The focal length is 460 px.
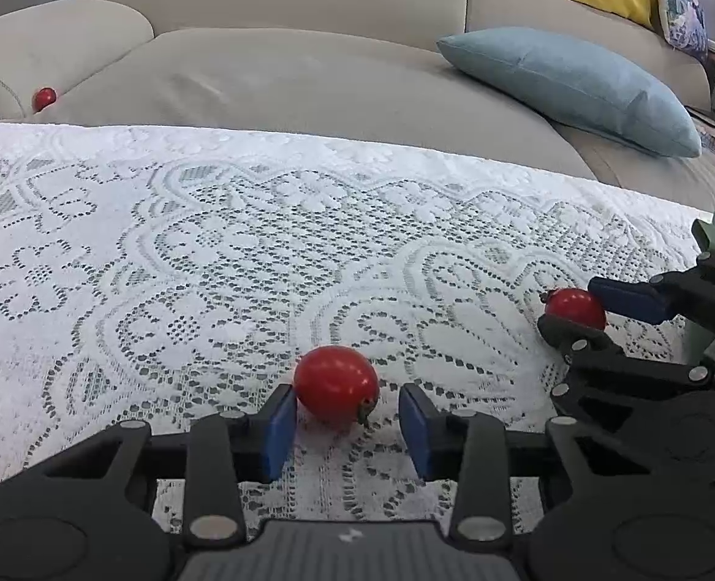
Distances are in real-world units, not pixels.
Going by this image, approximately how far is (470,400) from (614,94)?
2.028 feet

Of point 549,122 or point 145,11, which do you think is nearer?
point 549,122

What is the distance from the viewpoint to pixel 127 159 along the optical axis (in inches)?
12.22

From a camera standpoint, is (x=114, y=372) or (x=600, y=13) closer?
(x=114, y=372)

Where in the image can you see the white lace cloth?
[163,257]

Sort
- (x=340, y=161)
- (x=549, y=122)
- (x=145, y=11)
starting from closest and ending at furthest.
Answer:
(x=340, y=161), (x=549, y=122), (x=145, y=11)

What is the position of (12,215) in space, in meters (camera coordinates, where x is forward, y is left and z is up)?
(0.233, 0.225, 0.049)

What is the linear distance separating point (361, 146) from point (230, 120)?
137 mm

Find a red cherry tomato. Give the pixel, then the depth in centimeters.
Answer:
(336, 383), 15.1 centimeters

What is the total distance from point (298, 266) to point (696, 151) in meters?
0.664

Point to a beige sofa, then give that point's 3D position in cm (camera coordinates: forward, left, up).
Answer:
(286, 61), at (56.7, 9.7, 31.4)

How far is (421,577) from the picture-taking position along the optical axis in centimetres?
5.1

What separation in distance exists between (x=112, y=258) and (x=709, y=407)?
270mm

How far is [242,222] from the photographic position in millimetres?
265

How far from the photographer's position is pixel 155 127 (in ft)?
1.198

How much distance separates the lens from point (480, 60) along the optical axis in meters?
0.618

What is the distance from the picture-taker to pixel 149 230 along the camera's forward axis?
0.798 ft

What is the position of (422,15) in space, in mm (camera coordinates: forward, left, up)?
(955, -160, 663)

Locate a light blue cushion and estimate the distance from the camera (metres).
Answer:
(574, 89), 0.589 metres

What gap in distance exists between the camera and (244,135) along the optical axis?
371 mm

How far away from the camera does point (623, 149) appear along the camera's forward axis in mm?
610
